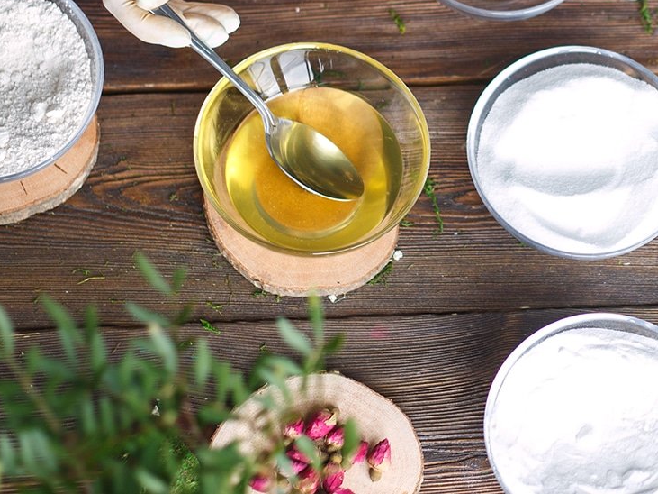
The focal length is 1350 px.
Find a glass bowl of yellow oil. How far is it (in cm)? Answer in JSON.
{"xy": [338, 117], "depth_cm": 81.1}
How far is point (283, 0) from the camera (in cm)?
86.2
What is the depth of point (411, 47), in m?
0.86
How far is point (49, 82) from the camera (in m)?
0.78
